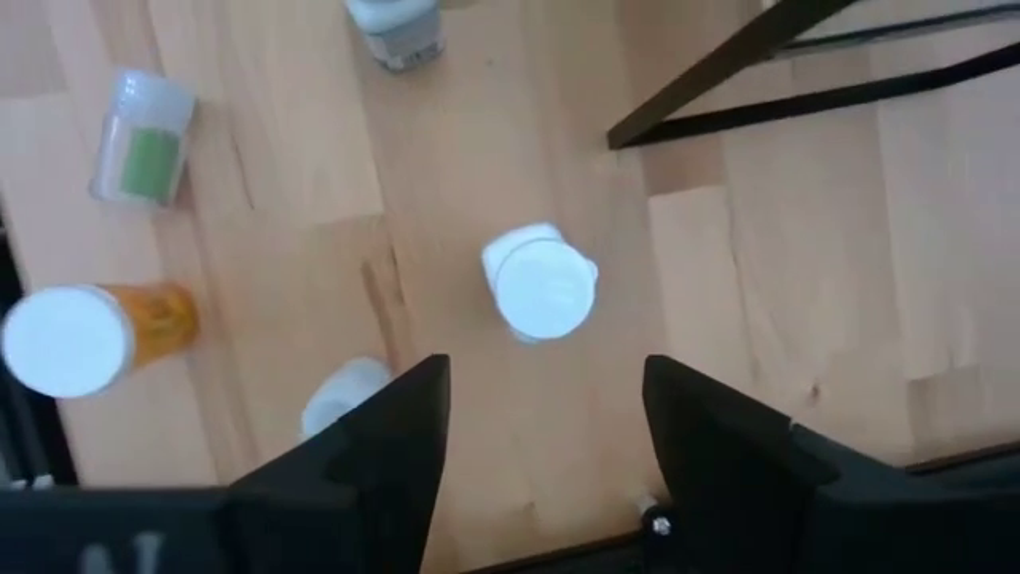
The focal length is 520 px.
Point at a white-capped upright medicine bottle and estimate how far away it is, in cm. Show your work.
Location: (542, 287)
Opposite edges: (524, 227), (565, 336)
Size in pixels = sqrt((565 - 524)**2 + (336 - 227)**2) = 116 px
Actual size ~ 4.9 cm
Depth = focal length * actual size / size in pixels = 520 * 4.9 / 116 = 22.0 cm
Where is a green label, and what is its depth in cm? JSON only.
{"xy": [144, 136], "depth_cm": 23.4}
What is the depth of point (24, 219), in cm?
26.2
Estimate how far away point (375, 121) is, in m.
0.270
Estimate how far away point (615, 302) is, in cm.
28.9
